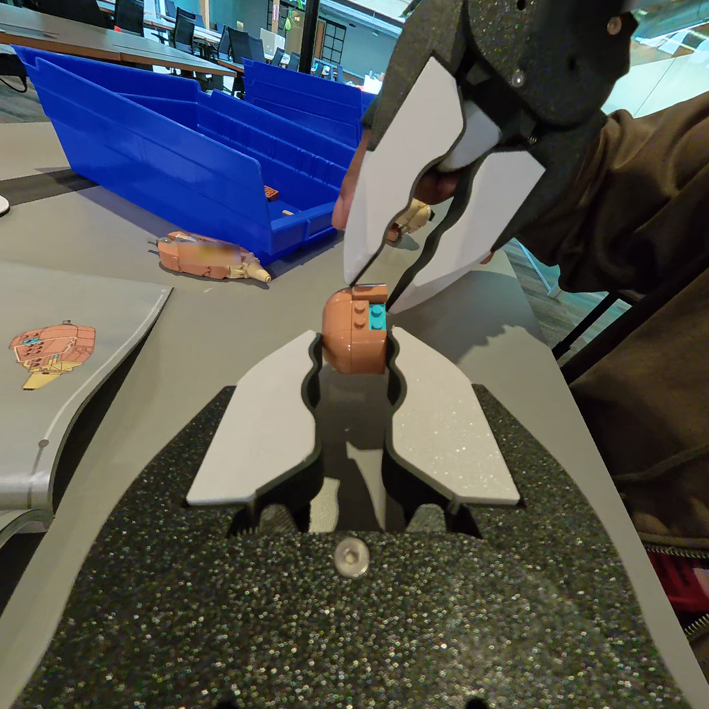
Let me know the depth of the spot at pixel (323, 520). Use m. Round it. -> The camera depth at the spot at pixel (323, 520) is 0.16 m.
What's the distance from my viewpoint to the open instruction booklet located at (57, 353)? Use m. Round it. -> The distance between the lens and the open instruction booklet located at (57, 353) is 0.17 m.
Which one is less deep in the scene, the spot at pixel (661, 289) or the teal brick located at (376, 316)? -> Looking at the spot at pixel (661, 289) and the teal brick located at (376, 316), the camera sits closer to the teal brick located at (376, 316).
